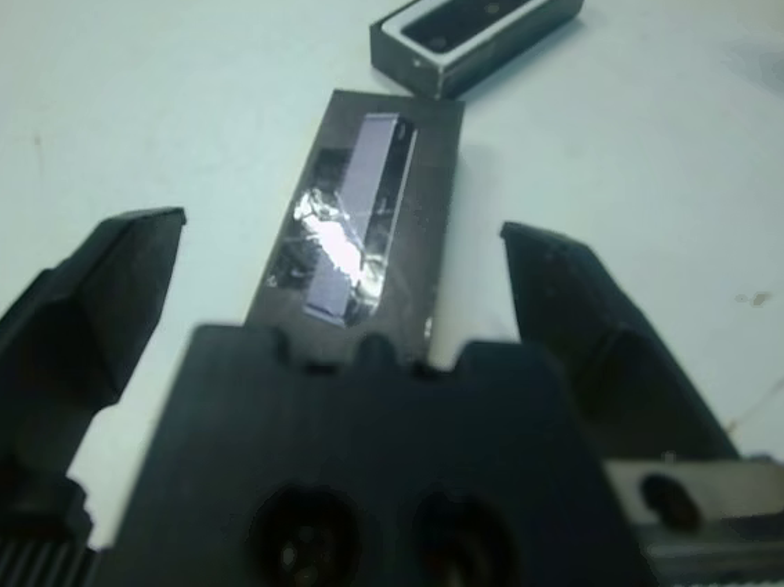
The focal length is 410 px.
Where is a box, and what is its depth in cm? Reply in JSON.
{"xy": [353, 270], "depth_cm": 12.3}
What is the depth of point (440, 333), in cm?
13.8
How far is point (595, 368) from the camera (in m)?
0.07
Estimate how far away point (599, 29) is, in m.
0.21
